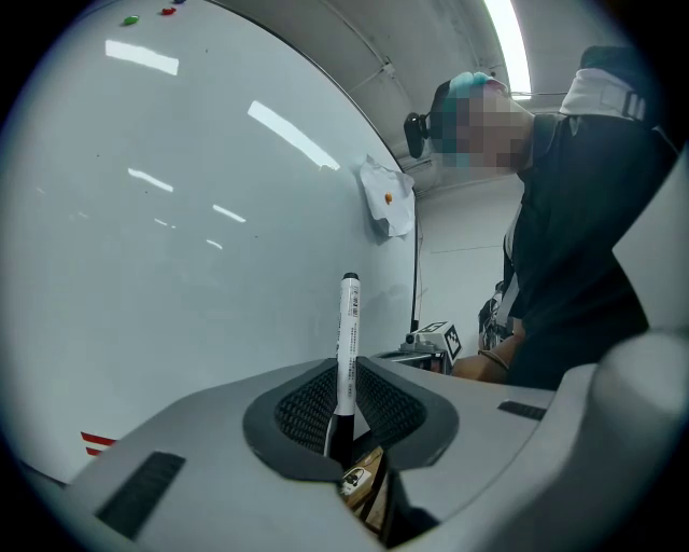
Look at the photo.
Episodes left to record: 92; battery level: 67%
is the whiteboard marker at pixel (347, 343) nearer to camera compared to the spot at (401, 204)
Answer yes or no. Yes.
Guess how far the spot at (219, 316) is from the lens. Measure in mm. 140
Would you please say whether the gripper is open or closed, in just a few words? Closed on an object
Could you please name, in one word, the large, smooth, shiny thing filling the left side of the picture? Whiteboard
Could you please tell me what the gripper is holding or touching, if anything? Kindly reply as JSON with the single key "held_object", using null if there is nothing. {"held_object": "marker"}
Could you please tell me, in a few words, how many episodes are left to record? 92 episodes
